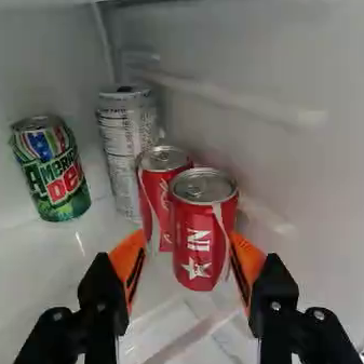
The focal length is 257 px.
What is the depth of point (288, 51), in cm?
15.1
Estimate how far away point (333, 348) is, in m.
0.104
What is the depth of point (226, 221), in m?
0.200
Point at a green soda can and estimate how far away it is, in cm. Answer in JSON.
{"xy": [53, 174], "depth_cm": 28.7}
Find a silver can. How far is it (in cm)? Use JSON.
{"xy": [121, 154], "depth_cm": 27.1}
